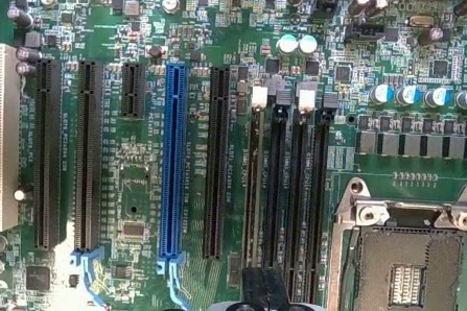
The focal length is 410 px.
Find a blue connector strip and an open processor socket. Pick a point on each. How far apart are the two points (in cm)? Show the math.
Blue connector strip: pixel (173, 163), depth ≈ 19.1 cm
Open processor socket: pixel (411, 265), depth ≈ 19.8 cm
Gap across the image ≈ 12.4 cm
Depth gap = 19.8 − 19.1 = 0.7 cm
Straight-line distance = √(gap across the image² + depth gap²) = √(12.4² + 0.7²) = 12.4 cm
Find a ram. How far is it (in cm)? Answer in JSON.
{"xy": [255, 185], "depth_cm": 19.6}
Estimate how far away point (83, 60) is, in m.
0.19
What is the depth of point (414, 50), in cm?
19.2
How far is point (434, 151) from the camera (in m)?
0.19
